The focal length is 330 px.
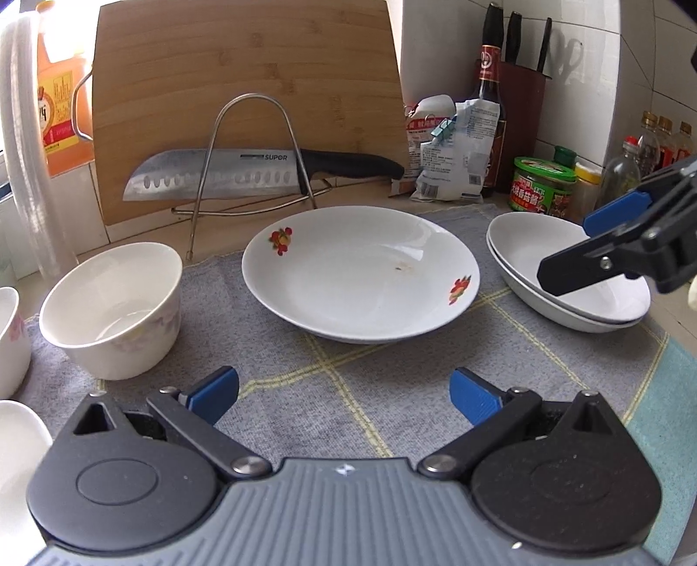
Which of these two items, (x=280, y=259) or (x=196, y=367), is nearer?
(x=196, y=367)

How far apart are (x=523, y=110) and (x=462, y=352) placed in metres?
0.451

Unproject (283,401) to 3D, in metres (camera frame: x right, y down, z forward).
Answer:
(-0.036, 0.063, 0.178)

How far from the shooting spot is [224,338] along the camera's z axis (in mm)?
212

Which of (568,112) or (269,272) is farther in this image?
(568,112)

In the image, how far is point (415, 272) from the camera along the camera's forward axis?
0.917 feet

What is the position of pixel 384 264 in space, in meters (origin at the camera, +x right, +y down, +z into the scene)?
(0.034, -0.023, 0.287)

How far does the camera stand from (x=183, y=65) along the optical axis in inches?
9.22

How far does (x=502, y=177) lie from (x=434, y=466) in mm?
537

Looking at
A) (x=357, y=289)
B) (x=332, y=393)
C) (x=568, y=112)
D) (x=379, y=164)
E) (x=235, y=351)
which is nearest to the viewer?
(x=332, y=393)

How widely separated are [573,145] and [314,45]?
0.453 m

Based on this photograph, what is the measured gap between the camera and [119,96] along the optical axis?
0.213m

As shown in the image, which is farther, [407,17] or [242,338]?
[407,17]

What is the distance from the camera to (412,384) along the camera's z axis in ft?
0.624

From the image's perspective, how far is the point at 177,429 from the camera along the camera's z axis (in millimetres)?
72

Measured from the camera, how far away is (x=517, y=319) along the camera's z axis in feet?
0.796

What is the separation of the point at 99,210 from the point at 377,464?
1.328 feet

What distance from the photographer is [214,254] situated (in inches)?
11.91

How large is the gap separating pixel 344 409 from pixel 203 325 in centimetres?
12.0

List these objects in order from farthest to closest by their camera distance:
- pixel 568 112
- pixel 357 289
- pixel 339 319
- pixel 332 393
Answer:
pixel 568 112, pixel 357 289, pixel 339 319, pixel 332 393

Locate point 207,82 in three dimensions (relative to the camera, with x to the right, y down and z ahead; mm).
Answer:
(-136, -203, 252)

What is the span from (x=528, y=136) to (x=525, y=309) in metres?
0.382

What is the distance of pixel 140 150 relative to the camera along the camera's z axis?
240 millimetres
